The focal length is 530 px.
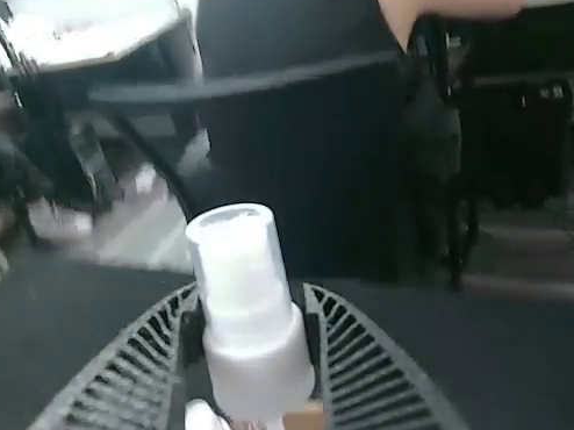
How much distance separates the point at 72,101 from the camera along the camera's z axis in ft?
7.583

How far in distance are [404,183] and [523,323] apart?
327 mm

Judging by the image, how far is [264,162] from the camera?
72.3 centimetres

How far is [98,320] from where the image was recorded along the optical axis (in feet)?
1.939

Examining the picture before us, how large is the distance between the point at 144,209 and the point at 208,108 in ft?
5.282

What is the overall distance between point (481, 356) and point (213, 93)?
0.438m

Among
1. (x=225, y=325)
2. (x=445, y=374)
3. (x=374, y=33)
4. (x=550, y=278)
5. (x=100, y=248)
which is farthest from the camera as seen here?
(x=100, y=248)

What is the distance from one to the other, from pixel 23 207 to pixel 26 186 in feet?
0.308

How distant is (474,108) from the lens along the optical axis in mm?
1476

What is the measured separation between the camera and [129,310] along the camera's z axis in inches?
23.24

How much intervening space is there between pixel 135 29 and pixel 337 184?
176.1 centimetres

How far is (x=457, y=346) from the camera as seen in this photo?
1.470 ft

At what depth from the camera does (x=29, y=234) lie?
208.5cm

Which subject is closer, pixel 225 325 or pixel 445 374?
pixel 225 325

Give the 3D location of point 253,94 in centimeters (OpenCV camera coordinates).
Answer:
(-4.2, -15.2, 66.0)

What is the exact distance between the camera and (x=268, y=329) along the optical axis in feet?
0.402

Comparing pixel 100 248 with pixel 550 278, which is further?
pixel 100 248

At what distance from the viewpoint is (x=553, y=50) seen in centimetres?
136.5

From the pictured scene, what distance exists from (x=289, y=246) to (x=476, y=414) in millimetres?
448

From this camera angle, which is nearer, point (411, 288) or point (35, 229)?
point (411, 288)

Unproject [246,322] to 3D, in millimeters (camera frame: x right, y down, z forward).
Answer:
(-9, 25, 121)

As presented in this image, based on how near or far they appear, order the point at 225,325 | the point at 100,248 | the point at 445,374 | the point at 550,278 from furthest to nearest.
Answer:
the point at 100,248 > the point at 550,278 > the point at 445,374 > the point at 225,325

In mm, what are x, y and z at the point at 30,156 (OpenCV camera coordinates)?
(-1071, -246, 2185)
